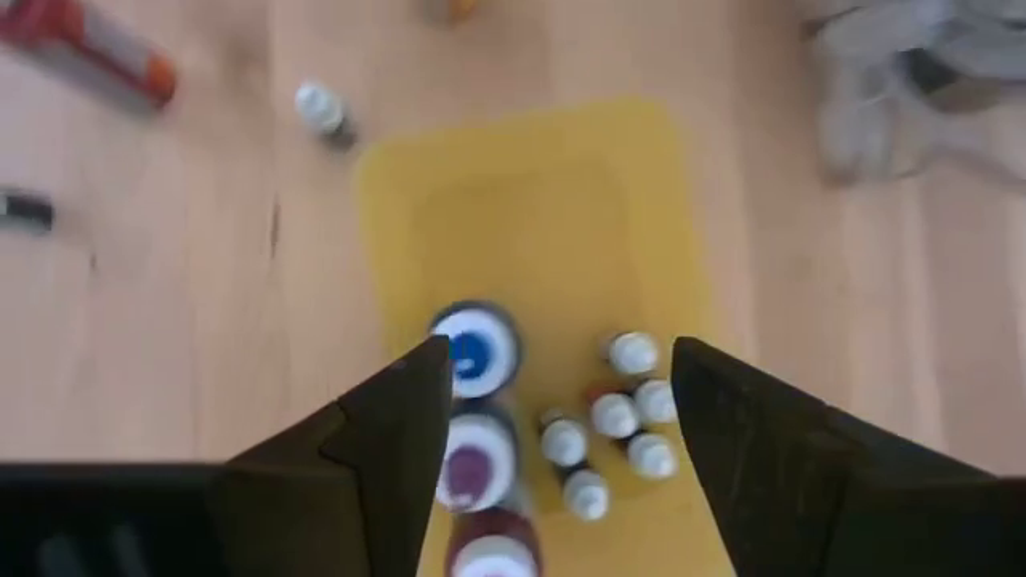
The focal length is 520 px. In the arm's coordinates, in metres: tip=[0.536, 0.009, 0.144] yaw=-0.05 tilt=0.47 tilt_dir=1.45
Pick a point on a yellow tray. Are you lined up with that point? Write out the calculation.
Yellow tray: at (525, 210)
Spot straight below the gripper: (527, 360)
Gap right in the image: about -0.002 m
Gap up in the image: about 0.075 m
Image right, in the arm's axes = (cos(yaw), sin(yaw)) = (cos(-0.05), sin(-0.05)) = (0.999, -0.050)
Image up, in the arm's axes = (-sin(yaw), cos(yaw)) = (0.050, 0.999)
Move = gap right * image right + gap up * image up = -0.002 * (0.999, -0.050) + 0.075 * (0.050, 0.999) = (0.002, 0.075) m
Target = tip + move = (0.536, 0.009) + (0.002, 0.075) = (0.538, 0.084) m
Distance to move = sqrt(0.002^2 + 0.075^2) = 0.075 m
Lined up (within 0.02 m)? 0.075 >= 0.02, so no
